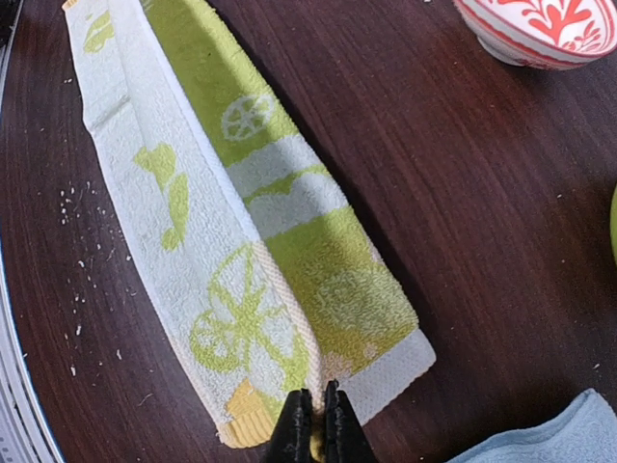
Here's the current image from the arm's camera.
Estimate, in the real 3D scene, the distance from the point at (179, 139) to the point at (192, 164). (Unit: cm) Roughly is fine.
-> 2 cm
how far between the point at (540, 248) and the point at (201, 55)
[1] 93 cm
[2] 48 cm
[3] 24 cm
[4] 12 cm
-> 3
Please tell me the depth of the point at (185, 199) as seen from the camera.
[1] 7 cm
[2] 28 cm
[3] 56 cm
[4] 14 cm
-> 4
